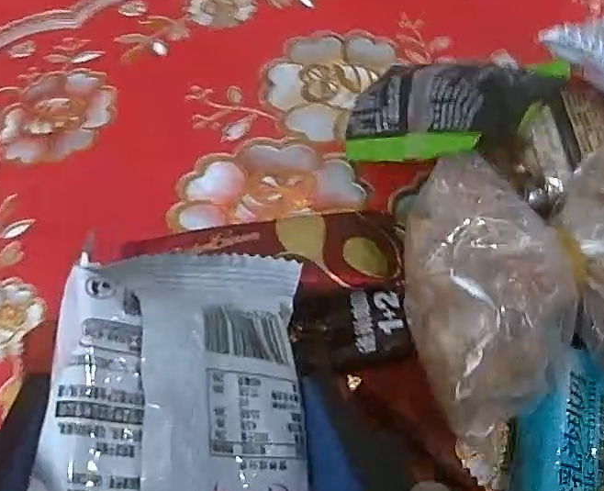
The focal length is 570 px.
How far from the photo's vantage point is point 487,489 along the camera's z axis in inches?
4.93

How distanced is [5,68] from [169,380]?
0.175 meters

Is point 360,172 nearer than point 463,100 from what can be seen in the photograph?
No

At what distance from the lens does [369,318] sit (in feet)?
0.509

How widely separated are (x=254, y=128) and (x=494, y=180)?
0.294ft

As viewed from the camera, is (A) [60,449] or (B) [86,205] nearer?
(A) [60,449]

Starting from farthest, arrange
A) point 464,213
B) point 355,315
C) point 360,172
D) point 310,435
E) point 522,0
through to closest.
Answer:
point 522,0 → point 360,172 → point 355,315 → point 464,213 → point 310,435

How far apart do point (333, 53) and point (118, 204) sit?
0.103 meters

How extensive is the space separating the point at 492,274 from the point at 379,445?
0.052 metres

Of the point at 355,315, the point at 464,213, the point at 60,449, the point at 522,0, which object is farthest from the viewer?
the point at 522,0

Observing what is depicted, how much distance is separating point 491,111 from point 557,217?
0.034 meters

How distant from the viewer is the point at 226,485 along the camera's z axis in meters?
0.095

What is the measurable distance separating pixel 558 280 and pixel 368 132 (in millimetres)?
73

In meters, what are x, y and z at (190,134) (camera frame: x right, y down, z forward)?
(-0.038, -0.039, 0.191)

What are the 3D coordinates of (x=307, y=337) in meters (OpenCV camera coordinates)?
(0.002, 0.025, 0.154)

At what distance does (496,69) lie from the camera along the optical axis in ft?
0.516

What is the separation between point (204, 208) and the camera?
17.7cm

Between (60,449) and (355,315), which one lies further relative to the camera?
(355,315)

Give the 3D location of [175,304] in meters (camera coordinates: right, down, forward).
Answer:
(-0.025, 0.012, 0.109)

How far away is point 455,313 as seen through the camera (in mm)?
126

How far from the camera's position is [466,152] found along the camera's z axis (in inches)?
5.66

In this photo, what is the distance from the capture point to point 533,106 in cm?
15.9

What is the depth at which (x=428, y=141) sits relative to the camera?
0.151 metres
